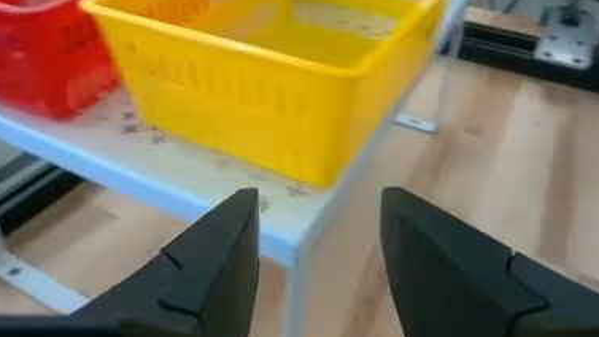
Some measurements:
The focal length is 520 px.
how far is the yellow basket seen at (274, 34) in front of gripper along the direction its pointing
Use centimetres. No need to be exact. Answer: 20
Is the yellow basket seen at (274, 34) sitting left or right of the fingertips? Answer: left
